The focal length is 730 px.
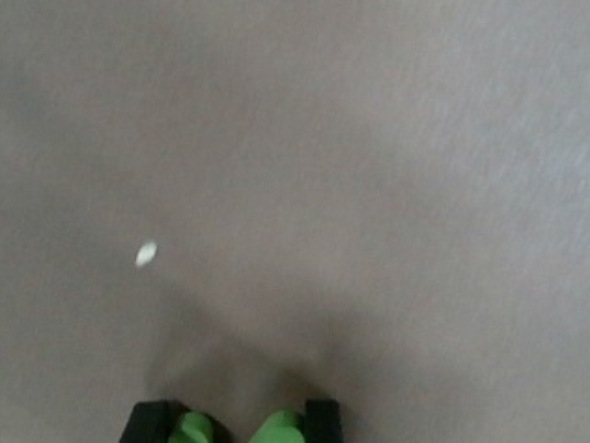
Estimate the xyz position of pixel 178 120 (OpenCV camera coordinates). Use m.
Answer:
(-0.024, -0.021, 0.148)

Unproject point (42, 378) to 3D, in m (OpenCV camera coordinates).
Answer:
(-0.056, 0.035, 0.162)

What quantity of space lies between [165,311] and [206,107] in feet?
0.147

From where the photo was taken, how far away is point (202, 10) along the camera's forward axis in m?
0.144

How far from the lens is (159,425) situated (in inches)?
5.89

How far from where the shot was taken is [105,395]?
16.2 cm

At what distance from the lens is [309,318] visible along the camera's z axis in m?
0.156

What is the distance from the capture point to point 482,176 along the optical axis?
0.148m

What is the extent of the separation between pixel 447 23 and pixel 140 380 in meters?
0.100

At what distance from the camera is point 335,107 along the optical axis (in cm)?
14.6

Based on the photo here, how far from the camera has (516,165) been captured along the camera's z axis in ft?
0.481

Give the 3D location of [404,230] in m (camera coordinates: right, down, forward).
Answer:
(0.023, 0.002, 0.151)

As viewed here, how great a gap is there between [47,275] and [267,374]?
52 mm

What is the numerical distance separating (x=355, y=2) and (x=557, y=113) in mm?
46

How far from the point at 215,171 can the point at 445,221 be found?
0.049 meters

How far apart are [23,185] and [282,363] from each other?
6.7cm

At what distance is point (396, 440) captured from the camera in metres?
0.160

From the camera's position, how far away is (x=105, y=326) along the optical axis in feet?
0.520
